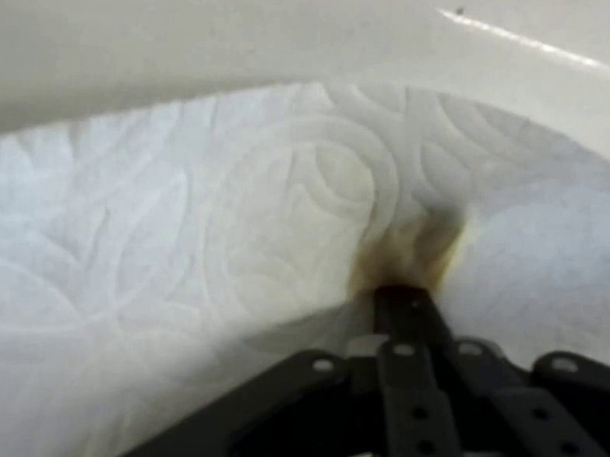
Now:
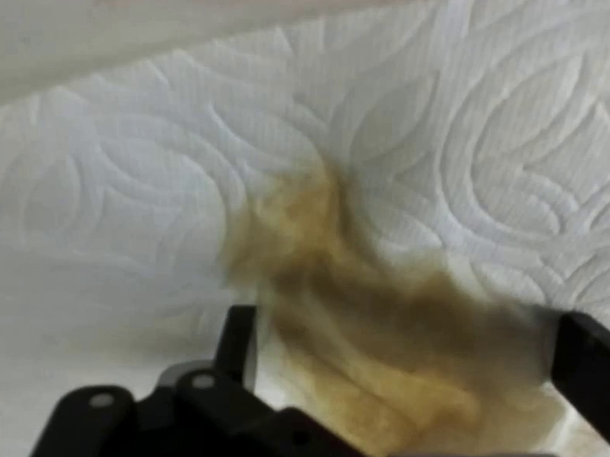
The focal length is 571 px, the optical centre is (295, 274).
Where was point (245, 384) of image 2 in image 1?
on the gripper
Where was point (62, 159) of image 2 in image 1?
out of view
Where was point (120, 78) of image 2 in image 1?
out of view
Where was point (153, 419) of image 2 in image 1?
on the gripper
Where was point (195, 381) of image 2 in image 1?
on the gripper
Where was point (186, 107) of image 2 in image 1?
out of view
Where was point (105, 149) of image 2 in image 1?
out of view
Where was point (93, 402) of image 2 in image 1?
on the gripper
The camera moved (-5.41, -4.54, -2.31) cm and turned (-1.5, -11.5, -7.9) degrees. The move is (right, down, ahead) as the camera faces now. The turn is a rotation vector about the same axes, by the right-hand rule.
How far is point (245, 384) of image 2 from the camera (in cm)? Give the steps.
In image 1: it moves with the camera, so can't triangulate
Estimated depth ~ 13.1 cm
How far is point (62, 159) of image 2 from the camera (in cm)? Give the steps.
In image 1: out of view, so can't triangulate
Estimated depth ~ 13.7 cm
